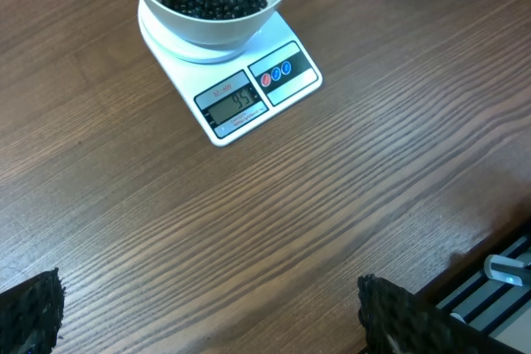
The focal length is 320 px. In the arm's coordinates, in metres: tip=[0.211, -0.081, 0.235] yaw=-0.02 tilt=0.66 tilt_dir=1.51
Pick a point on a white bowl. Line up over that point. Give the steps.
White bowl: pixel (209, 32)
Going straight down, the gripper lands at: (209, 256)
Gap right in the picture ≈ -0.004 m
Gap up in the picture ≈ 0.204 m
Picture right, in the arm's axes = (cos(yaw), sin(yaw)) = (cos(-0.02), sin(-0.02)) = (1.000, -0.020)
Picture up, in the arm's axes = (-sin(yaw), cos(yaw)) = (0.020, 1.000)
Move = gap right × picture right + gap up × picture up = -0.004 × (1.000, -0.020) + 0.204 × (0.020, 1.000) = (0.000, 0.204) m
New position = tip + move = (0.211, -0.081) + (0.000, 0.204) = (0.211, 0.123) m
Distance to move = √(0.000² + 0.204²) = 0.204 m
Lined up already (within 0.02 m)? 0.204 ≥ 0.02, so no
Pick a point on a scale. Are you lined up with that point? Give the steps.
Scale: pixel (240, 80)
Going straight down, the gripper lands at: (209, 256)
Gap right in the picture ≈ 0.031 m
Gap up in the picture ≈ 0.192 m
Picture right, in the arm's axes = (cos(yaw), sin(yaw)) = (cos(-0.02), sin(-0.02)) = (1.000, -0.020)
Picture up, in the arm's axes = (-sin(yaw), cos(yaw)) = (0.020, 1.000)
Move = gap right × picture right + gap up × picture up = 0.031 × (1.000, -0.020) + 0.192 × (0.020, 1.000) = (0.035, 0.191) m
New position = tip + move = (0.211, -0.081) + (0.035, 0.191) = (0.246, 0.110) m
Distance to move = √(0.035² + 0.191²) = 0.194 m
Lined up (within 0.02 m)? 0.194 ≥ 0.02, so no
